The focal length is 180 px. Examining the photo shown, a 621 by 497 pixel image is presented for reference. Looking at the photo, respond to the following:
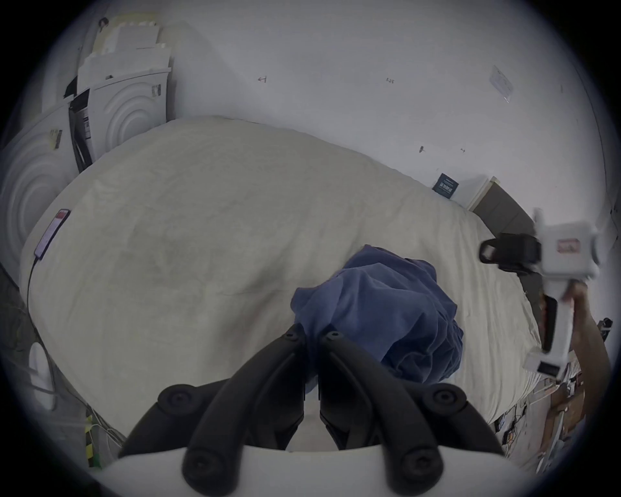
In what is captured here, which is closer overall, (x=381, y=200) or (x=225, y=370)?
(x=225, y=370)

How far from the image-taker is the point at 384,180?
0.667 m

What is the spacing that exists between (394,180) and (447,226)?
300 mm

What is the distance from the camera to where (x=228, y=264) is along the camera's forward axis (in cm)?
25.2

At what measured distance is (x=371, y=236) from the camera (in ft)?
1.276

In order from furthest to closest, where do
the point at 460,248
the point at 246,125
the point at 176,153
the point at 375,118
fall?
the point at 375,118 → the point at 246,125 → the point at 460,248 → the point at 176,153

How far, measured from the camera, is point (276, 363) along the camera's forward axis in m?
0.069

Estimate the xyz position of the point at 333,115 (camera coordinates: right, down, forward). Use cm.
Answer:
(12.0, -71.7, 81.1)

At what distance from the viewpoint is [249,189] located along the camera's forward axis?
379 millimetres

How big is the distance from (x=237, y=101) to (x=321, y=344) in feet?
3.938

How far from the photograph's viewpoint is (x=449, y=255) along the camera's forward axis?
447 mm

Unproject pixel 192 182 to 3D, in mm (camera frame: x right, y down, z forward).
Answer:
(-268, -151, 345)

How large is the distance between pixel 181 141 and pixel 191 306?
618 millimetres

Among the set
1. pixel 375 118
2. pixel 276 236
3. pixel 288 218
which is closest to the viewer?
pixel 276 236

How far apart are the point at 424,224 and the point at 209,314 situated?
60.6 cm

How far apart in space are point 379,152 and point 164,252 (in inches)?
42.94

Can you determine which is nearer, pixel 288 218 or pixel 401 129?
pixel 288 218

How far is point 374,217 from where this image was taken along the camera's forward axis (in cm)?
44.3

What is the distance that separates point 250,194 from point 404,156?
97.4 cm

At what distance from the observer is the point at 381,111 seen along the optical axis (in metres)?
0.758

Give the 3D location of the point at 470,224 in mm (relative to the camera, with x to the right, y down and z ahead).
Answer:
(818, -129, 708)

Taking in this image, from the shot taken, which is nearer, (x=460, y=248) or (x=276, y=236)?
(x=276, y=236)

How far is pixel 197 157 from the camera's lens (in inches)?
16.64
